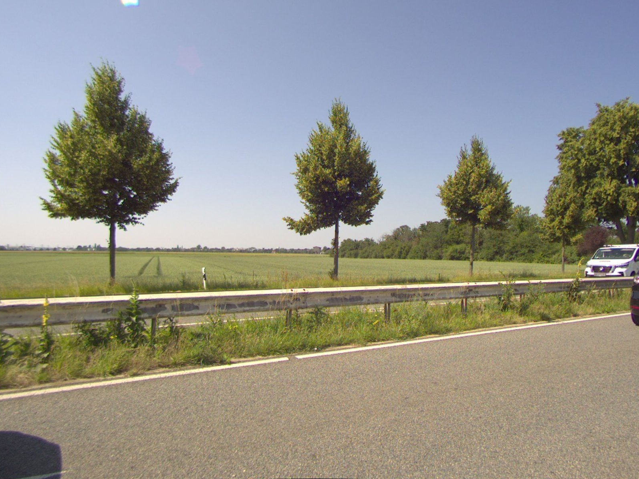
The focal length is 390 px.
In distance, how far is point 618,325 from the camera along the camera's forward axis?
769 centimetres

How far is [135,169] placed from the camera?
17.7m

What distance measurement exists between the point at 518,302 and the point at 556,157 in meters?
44.5

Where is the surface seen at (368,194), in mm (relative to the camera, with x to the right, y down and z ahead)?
(2815, -2462, 22550)

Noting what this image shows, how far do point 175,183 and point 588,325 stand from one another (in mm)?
18491

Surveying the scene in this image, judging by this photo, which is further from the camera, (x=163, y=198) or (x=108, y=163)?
(x=163, y=198)

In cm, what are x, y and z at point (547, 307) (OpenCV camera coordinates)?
(501, 145, 867)

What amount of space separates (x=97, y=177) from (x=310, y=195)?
11306 mm

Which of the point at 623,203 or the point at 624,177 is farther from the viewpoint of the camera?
the point at 624,177

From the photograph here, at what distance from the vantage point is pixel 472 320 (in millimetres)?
7395

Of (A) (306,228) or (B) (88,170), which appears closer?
(B) (88,170)

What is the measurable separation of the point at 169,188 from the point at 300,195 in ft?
27.6

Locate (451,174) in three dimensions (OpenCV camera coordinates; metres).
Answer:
(9.79, -4.64, 29.30)

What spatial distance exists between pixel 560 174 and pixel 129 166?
36.8 meters

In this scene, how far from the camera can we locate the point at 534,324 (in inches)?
291

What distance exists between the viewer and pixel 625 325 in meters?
7.67

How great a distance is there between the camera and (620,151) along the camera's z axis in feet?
127

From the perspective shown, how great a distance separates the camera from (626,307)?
7377 millimetres

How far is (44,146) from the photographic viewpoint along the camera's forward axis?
17.2 meters

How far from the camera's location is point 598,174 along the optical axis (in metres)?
39.9

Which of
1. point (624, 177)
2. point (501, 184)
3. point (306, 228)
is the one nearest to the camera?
point (306, 228)

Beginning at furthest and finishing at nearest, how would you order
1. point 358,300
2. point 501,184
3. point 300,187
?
1. point 501,184
2. point 300,187
3. point 358,300

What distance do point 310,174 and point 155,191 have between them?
28.6ft
